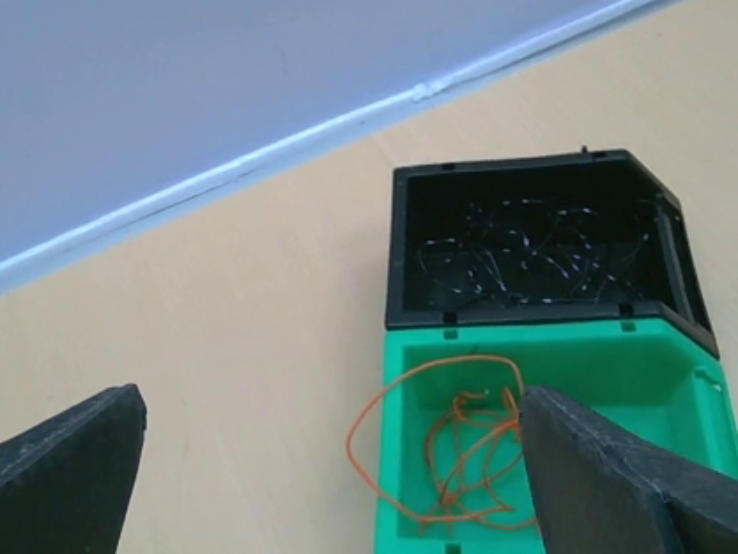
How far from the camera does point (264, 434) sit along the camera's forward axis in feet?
1.38

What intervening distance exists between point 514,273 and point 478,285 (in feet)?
0.09

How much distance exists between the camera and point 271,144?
0.58 meters

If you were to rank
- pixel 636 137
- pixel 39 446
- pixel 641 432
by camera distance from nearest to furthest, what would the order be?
pixel 39 446
pixel 641 432
pixel 636 137

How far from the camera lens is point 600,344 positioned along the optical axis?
1.140 feet

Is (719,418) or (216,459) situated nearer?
(719,418)

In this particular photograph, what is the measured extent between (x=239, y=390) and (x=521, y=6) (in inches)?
15.63

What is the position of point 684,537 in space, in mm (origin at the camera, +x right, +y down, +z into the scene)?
(36, 30, 77)

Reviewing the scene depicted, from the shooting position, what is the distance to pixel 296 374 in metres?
0.45

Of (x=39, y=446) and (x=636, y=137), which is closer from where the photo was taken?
(x=39, y=446)

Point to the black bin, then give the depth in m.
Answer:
[530,315], 0.354 m

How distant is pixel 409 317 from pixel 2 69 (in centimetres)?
31.8

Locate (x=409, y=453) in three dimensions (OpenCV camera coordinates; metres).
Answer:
(0.020, 0.089, 0.344)

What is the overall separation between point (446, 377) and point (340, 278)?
0.14 m

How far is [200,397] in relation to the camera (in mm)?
444

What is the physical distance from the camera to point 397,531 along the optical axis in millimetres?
297

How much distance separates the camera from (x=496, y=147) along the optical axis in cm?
54.2

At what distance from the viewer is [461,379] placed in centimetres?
37.6
